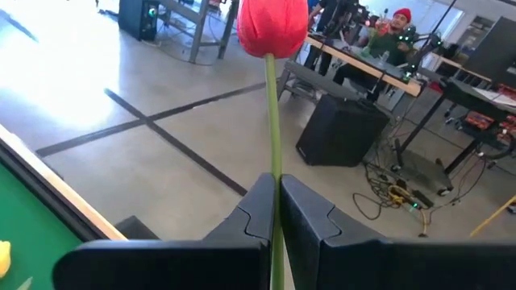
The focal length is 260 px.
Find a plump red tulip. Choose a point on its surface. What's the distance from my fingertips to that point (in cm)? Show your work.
Where the fingertips would meet: at (282, 186), depth ≈ 10.9 cm
Plump red tulip: at (272, 19), depth ≈ 11.4 cm
Forward = object depth - fingertip depth = 11.4 - 10.9 = 0.5 cm
Right of the fingertips ≈ -0.4 cm
Down from the fingertips ≈ -7.2 cm
Total distance = sqrt(forward^2 + right^2 + down^2) = sqrt(0.5^2 + (-0.4)^2 + (-7.2)^2) = 7.2 cm
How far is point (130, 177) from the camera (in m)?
1.483
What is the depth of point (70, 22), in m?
2.881
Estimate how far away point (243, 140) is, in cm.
217.5
